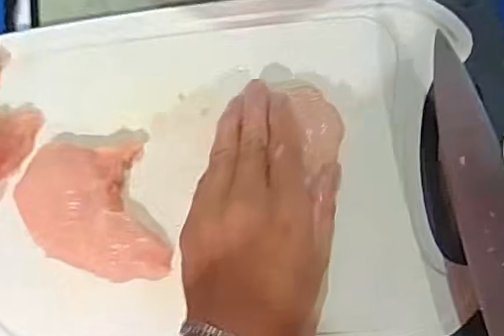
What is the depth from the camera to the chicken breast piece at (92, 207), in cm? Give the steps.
Edge pixels: (38, 150), (169, 272)
True size across the line of sight: about 12.1 cm
Size in the image = sqrt((169 - 38)^2 + (272 - 150)^2) = 179 px
Focal length: about 550 px
Distance from the camera = focal length * true size / size in the image = 550 * 12.1 / 179 = 37.2 cm
